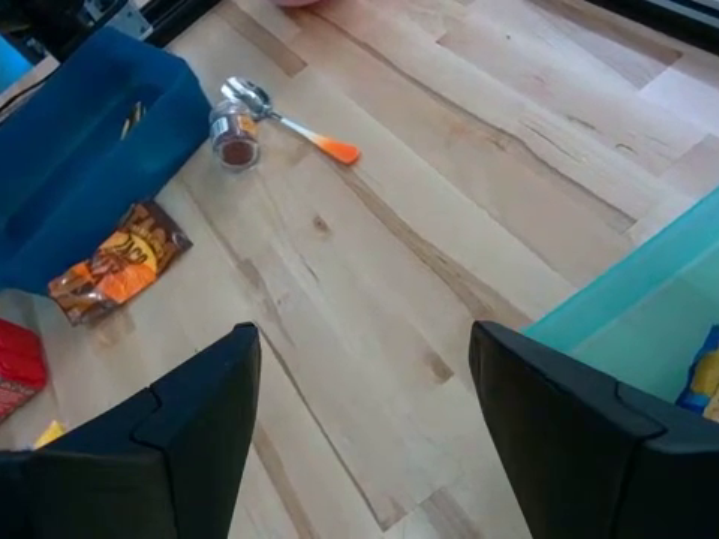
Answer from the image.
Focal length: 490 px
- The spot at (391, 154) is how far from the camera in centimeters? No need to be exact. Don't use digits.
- Thirty-nine centimetres.
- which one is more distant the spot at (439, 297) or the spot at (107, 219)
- The spot at (107, 219).
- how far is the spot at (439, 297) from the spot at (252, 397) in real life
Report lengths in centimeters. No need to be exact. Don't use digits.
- Twenty-four centimetres.
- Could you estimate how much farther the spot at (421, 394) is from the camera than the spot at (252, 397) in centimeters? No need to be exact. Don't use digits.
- Twenty centimetres.
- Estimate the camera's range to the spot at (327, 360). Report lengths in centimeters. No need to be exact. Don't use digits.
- Thirty-three centimetres.
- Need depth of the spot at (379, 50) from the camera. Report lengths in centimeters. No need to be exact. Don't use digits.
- Forty-five centimetres.
